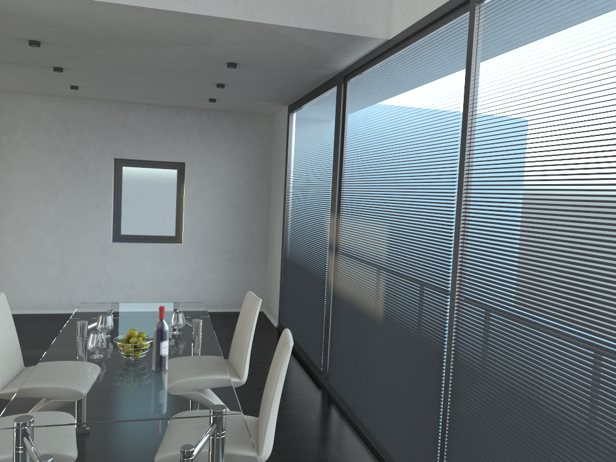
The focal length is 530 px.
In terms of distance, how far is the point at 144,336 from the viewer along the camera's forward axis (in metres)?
2.88

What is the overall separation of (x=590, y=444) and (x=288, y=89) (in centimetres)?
433

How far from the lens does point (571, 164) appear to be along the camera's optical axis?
190 cm

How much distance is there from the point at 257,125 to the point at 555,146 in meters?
5.59

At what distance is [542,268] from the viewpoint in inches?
79.8

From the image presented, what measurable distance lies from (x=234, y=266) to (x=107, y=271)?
5.36ft

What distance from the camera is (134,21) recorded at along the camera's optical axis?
341 centimetres

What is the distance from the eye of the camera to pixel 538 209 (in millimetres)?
2068

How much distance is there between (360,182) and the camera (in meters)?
4.05

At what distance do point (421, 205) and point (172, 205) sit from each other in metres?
4.91

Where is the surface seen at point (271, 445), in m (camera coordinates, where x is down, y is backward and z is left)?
(0.99, -2.47, 0.17)

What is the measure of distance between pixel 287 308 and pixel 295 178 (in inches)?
58.6

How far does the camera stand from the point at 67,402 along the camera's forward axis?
2245mm

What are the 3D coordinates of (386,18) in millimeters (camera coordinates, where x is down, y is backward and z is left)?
(-1392, -3501, -515)

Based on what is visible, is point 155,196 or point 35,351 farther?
point 155,196

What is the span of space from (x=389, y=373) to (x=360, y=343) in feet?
1.75

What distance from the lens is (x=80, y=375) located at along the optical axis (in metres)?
2.56

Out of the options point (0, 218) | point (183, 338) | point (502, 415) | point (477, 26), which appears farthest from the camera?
point (0, 218)

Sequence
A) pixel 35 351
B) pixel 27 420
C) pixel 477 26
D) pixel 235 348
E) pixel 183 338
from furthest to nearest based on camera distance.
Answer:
pixel 35 351 > pixel 235 348 > pixel 183 338 > pixel 477 26 > pixel 27 420

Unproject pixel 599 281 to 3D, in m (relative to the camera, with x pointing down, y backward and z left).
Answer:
(0.17, -1.77, -0.97)

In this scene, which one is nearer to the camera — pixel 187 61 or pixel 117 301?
pixel 187 61

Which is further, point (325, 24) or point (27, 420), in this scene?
point (325, 24)

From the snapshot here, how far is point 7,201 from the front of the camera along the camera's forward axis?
6.51m
